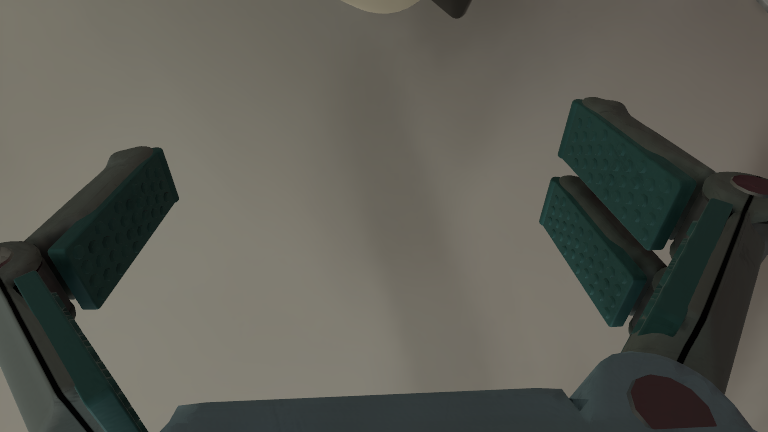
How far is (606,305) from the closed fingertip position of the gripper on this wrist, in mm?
78

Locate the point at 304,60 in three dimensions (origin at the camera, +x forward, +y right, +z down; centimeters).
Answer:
(58.4, -11.4, -22.2)

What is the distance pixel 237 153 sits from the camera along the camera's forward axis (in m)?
0.550

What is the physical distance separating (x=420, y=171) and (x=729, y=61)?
0.567 m

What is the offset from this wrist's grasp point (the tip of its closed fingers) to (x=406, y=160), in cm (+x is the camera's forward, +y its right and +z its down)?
(45.0, 3.8, -6.4)

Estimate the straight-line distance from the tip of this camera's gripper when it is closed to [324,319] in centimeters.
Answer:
43.4

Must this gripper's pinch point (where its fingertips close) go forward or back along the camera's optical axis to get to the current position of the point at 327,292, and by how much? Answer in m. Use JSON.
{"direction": "forward", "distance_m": 0.407}

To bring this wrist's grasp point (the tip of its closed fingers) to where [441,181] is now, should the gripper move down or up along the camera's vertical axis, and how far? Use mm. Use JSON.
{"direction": "up", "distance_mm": 34}

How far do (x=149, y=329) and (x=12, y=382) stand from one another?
19.92 inches

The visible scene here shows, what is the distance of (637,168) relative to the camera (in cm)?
9.2

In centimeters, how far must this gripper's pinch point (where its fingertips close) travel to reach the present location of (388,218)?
43.4

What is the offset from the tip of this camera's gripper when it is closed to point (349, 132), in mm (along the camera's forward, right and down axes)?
(446, -43, -103)

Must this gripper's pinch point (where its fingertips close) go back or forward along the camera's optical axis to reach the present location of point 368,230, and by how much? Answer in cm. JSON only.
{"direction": "forward", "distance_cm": 42.7}

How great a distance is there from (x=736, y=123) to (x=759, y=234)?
788mm

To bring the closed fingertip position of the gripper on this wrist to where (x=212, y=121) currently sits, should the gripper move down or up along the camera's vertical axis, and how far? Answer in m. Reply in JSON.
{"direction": "up", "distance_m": 0.113}

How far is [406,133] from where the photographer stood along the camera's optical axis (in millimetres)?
586

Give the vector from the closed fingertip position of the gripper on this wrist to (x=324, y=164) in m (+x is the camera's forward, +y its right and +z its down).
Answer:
(0.434, -0.077, -0.056)

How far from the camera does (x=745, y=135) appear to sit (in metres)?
0.661

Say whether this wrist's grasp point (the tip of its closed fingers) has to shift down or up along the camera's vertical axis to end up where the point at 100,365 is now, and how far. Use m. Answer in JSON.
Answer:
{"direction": "down", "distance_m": 0.040}

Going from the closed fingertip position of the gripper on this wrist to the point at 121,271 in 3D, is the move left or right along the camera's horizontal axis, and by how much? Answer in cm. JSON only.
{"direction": "left", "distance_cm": 5.9}
